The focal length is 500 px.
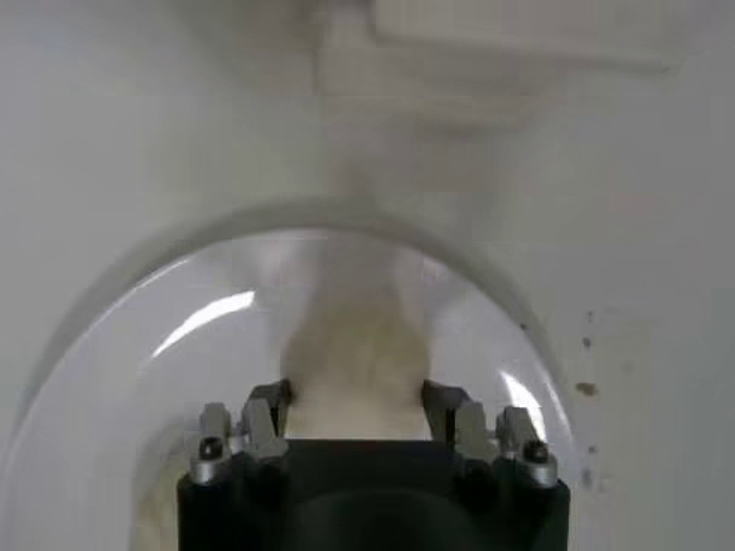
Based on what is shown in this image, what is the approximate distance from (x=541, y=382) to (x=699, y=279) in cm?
15.2

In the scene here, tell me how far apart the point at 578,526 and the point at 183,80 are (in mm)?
374

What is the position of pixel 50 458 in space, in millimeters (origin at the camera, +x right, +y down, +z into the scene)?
(-162, 93, 239)

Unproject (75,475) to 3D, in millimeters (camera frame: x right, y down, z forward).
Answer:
(-152, 104, 245)

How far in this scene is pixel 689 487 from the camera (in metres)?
0.352

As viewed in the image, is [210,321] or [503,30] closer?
[210,321]

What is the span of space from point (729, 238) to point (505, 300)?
18.0cm

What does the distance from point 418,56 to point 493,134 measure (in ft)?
0.231

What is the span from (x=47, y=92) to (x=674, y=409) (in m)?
0.446

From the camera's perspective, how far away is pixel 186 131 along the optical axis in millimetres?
291

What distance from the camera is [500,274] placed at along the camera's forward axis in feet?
1.067

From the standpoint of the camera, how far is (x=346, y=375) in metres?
0.286

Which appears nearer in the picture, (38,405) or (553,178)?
(38,405)

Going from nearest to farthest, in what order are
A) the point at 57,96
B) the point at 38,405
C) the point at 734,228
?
the point at 38,405, the point at 57,96, the point at 734,228

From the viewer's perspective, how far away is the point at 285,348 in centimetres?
27.9

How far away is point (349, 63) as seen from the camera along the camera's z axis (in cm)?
30.8

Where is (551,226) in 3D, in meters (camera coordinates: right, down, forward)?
(0.122, -0.032, 0.339)

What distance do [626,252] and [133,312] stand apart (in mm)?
317

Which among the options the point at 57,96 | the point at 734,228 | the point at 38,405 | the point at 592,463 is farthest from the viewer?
the point at 734,228

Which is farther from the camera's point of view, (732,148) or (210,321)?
(732,148)

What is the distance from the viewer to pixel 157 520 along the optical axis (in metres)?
0.258

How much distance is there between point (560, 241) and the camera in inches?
13.37

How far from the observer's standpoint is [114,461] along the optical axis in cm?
25.4
